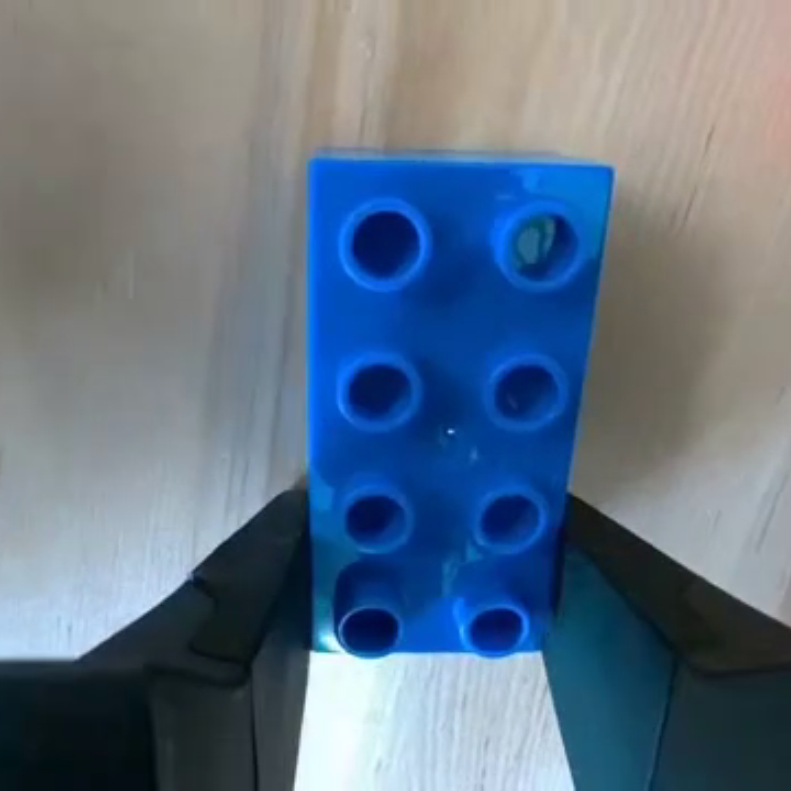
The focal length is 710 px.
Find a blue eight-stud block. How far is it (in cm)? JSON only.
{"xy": [453, 238], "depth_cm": 7.1}
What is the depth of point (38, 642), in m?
0.110
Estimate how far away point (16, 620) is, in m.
0.109
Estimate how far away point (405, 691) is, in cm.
11.7
